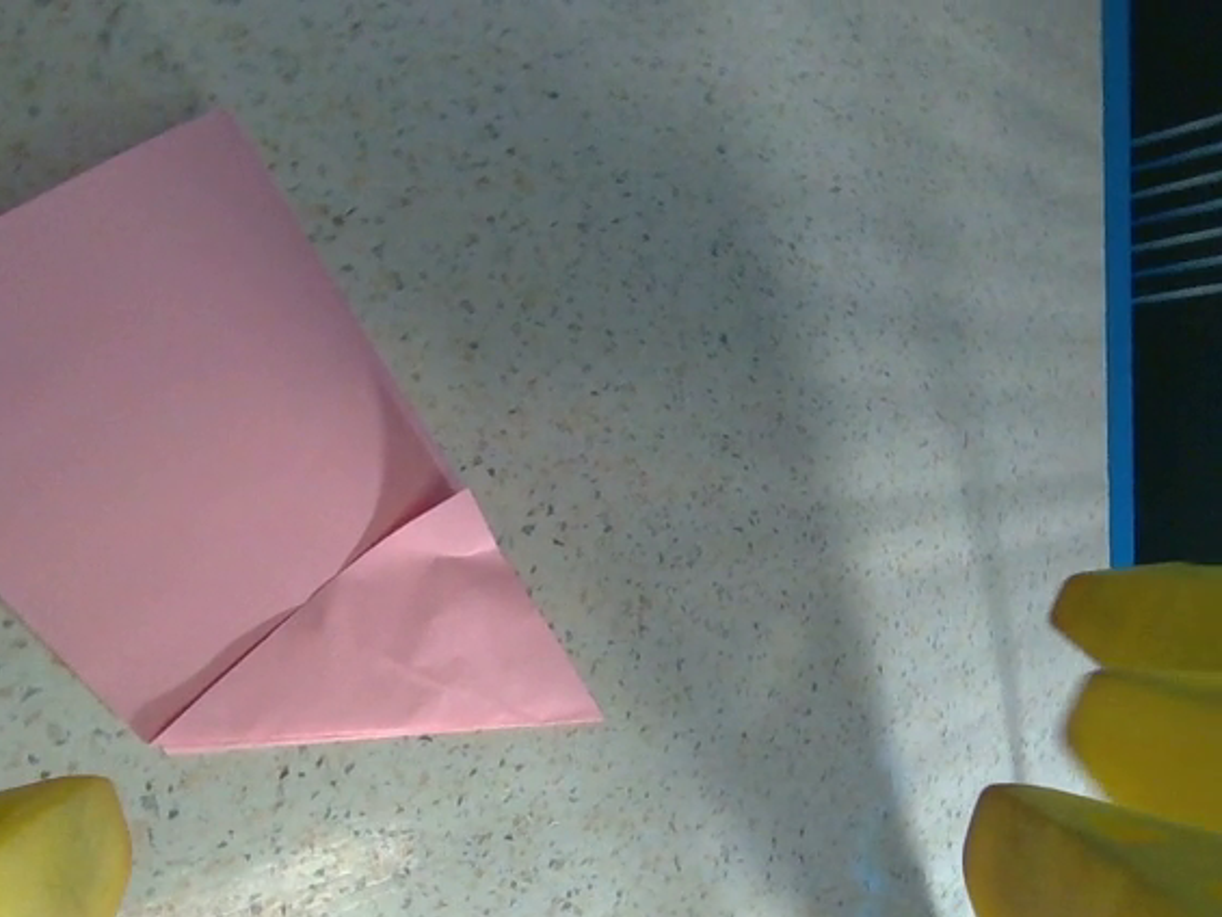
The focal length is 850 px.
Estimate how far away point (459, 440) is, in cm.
23.2
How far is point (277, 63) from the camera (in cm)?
19.9
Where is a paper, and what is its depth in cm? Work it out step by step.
Location: (124, 390)
Endpoints: (1, 219), (328, 739)
Size in the image = sqrt((328 - 1)^2 + (739 - 219)^2) = 614 px
Actual size ≈ 13.3 cm
Depth = focal length * actual size / size in the image = 850 * 13.3 / 614 = 18.4 cm
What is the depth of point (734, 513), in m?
0.306
